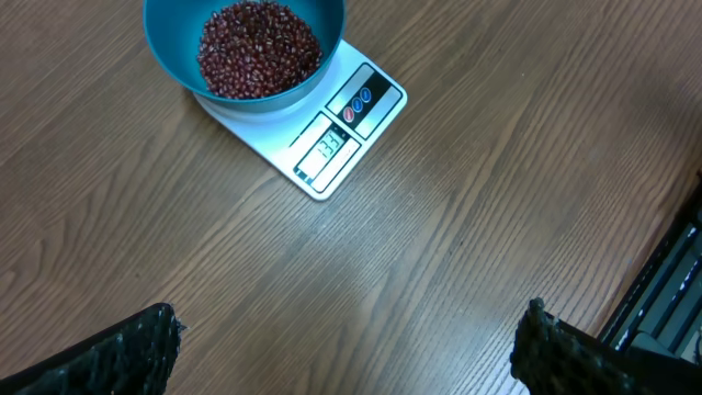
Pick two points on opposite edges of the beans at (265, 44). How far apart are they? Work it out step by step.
Actual size ~ 11.4 cm
Opposite edges: (199, 67), (311, 30)
Apparent size = sqrt((311 - 199)**2 + (67 - 30)**2) = 118 px
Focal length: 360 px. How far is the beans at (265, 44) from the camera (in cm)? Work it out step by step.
Depth = focal length * actual size / apparent size = 360 * 11.4 / 118 = 34.8 cm
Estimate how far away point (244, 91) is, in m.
0.329
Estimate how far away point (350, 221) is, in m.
0.370
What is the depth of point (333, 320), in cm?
35.2
